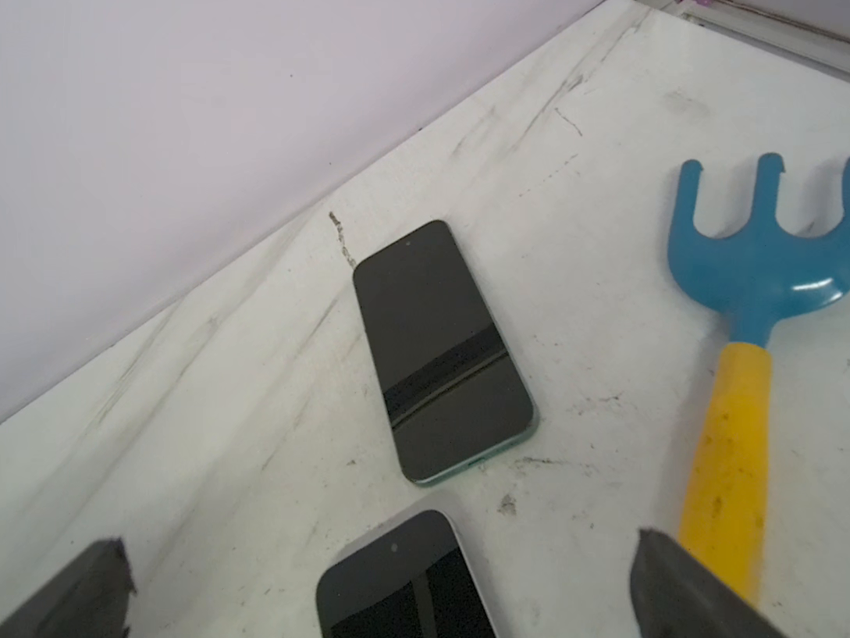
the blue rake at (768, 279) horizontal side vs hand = right
